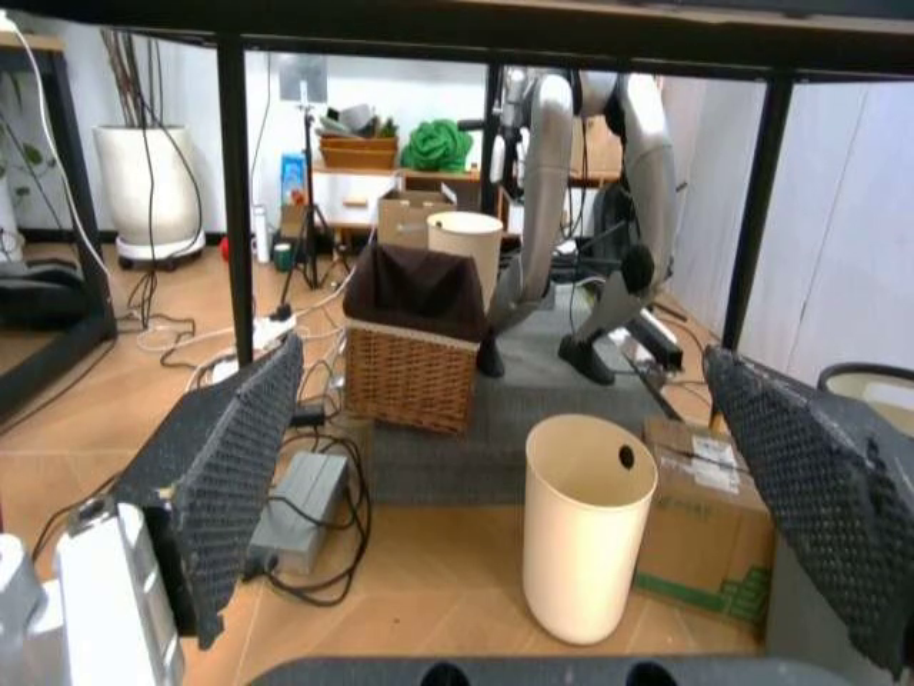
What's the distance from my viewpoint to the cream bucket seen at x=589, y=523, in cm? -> 72.3 cm
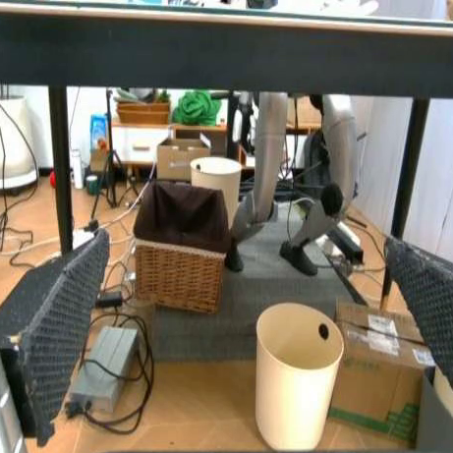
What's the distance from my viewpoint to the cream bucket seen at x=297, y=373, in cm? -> 74.5 cm
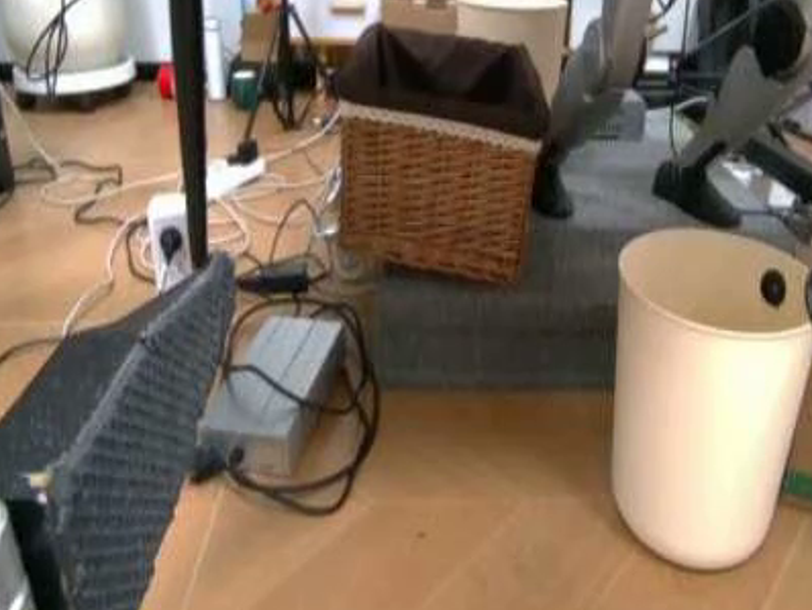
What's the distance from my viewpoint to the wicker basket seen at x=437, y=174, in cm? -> 101.2 cm
